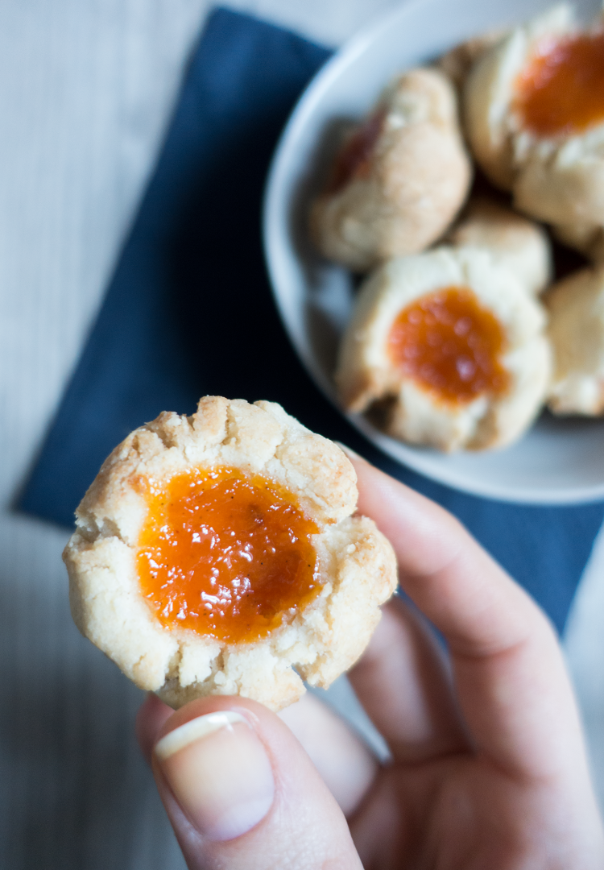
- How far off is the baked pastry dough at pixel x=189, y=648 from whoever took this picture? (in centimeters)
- 11.4 centimeters
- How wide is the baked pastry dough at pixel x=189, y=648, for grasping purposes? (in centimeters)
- 4.0 centimeters
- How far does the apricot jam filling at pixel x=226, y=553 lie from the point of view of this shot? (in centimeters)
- 11.5 centimeters
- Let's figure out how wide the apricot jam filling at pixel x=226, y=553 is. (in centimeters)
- 2.3 centimeters
